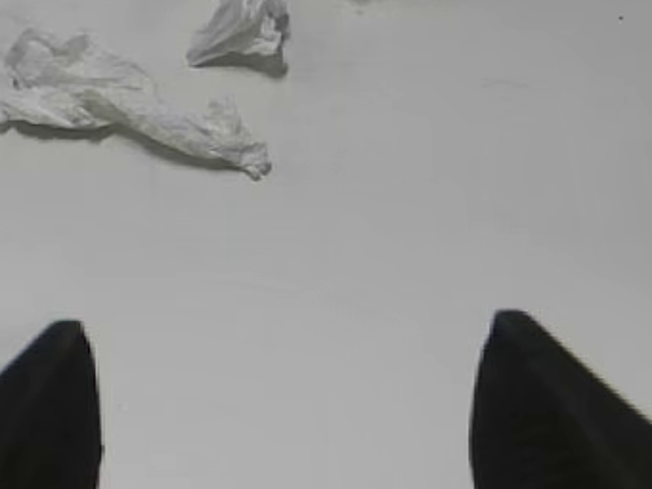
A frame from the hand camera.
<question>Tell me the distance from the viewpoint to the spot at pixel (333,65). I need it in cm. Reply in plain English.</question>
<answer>The picture puts the spot at pixel (333,65) at a depth of 45.7 cm.</answer>
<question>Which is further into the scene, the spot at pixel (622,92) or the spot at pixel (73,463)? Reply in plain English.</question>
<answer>Between the spot at pixel (622,92) and the spot at pixel (73,463), the more distant from the lens is the spot at pixel (622,92).</answer>
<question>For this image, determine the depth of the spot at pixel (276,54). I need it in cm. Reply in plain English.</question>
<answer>The spot at pixel (276,54) lies at roughly 45.6 cm from the camera.</answer>
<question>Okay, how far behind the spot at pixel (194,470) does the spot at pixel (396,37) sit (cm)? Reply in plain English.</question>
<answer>Behind the spot at pixel (194,470), at a greater camera distance, sits the spot at pixel (396,37), by 14.9 cm.</answer>
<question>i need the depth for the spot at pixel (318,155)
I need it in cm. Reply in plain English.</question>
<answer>In camera coordinates, the spot at pixel (318,155) has a depth of 42.0 cm.</answer>
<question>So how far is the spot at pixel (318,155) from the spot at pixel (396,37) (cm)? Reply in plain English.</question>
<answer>Taking depth into account, the spot at pixel (318,155) and the spot at pixel (396,37) are 9.5 cm apart.</answer>
